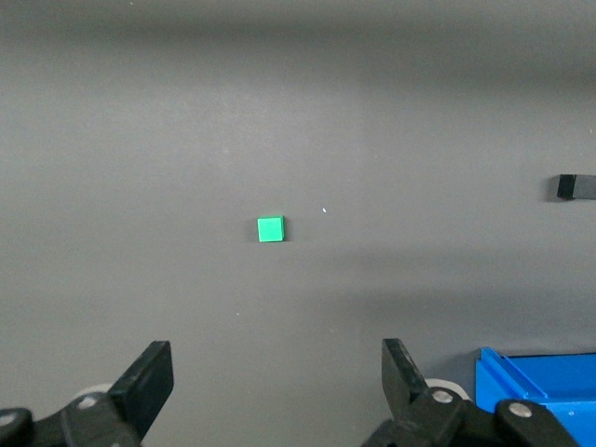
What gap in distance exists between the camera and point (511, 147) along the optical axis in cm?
56.2

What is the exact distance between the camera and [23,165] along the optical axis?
576 mm

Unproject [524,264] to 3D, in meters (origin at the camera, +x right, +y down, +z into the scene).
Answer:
(0.363, 0.061, 0.581)

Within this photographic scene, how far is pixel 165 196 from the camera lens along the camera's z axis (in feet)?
1.908

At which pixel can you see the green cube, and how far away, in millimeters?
(270, 228), 557 millimeters

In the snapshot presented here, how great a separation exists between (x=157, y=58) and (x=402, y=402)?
593 millimetres

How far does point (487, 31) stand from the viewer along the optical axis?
533mm

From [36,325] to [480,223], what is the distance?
0.761 m

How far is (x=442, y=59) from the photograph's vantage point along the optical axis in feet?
1.793

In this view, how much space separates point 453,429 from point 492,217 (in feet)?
1.824

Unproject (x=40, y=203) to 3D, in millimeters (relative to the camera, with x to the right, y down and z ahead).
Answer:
(-425, -39, 583)

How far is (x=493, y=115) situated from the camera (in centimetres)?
55.7

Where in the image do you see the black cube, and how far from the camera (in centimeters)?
(575, 187), 53.8 centimeters

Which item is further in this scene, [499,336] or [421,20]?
[499,336]

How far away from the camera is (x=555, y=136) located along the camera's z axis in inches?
21.76

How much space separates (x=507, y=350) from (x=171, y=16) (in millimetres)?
756

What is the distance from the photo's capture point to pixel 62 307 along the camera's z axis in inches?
23.92
